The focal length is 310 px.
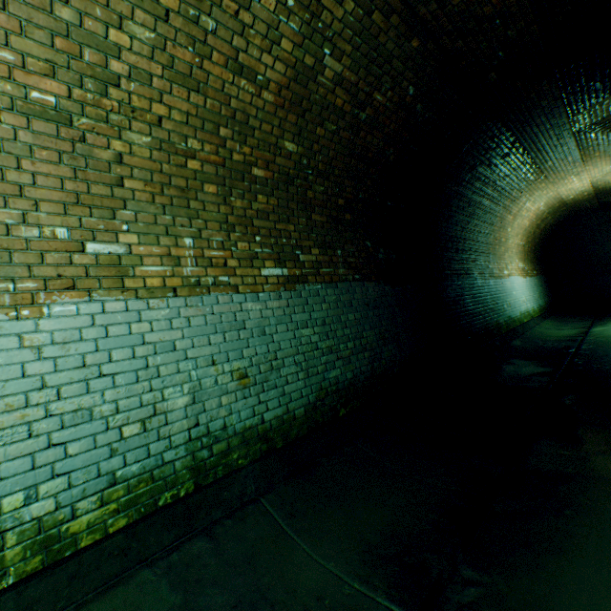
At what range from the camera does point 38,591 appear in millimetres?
1669

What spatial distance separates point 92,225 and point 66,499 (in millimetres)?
1873

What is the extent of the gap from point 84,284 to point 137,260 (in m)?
0.43

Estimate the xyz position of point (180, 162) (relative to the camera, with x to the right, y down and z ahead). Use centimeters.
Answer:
(-115, -131, 281)

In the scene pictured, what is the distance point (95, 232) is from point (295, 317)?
2.04 metres

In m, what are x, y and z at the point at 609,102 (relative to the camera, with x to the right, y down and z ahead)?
(5.92, -3.95, 5.95)

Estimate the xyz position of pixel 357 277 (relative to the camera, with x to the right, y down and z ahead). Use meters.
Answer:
(0.77, -0.42, 4.55)

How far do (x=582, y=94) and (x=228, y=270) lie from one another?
694 centimetres

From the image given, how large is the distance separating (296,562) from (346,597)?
1.32ft

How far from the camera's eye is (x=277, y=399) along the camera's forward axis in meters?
3.12

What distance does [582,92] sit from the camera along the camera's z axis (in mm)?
5297

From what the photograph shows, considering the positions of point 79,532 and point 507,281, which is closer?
point 79,532

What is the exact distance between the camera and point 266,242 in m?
3.47

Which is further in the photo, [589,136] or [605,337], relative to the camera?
[605,337]

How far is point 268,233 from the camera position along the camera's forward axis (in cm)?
351

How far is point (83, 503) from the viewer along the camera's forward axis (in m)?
1.96

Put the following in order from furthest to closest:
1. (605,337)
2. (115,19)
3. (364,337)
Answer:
(605,337) → (364,337) → (115,19)

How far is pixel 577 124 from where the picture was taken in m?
6.48

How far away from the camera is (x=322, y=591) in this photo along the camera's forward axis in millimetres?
1837

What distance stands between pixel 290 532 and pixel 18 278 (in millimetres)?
2585

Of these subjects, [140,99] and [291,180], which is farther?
[291,180]

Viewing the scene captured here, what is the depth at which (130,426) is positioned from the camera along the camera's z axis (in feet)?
7.29

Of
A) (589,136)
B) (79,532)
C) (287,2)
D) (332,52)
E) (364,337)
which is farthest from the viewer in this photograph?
(589,136)
